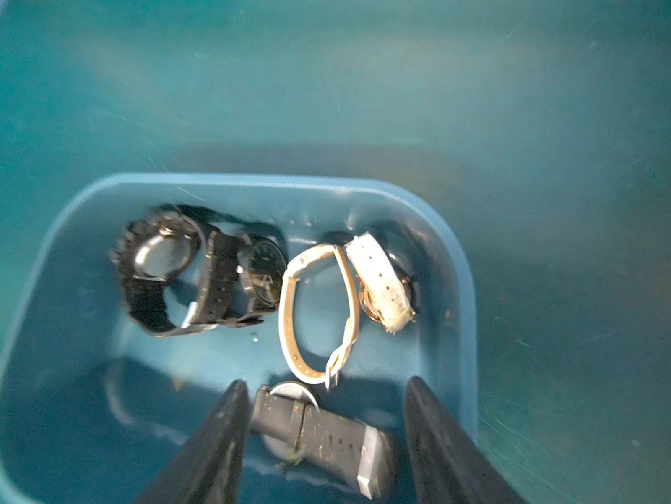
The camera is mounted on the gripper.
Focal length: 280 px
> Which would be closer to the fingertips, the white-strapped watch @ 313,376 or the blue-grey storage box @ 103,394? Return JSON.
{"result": "white-strapped watch"}
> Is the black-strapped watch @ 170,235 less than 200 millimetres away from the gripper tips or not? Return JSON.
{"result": true}
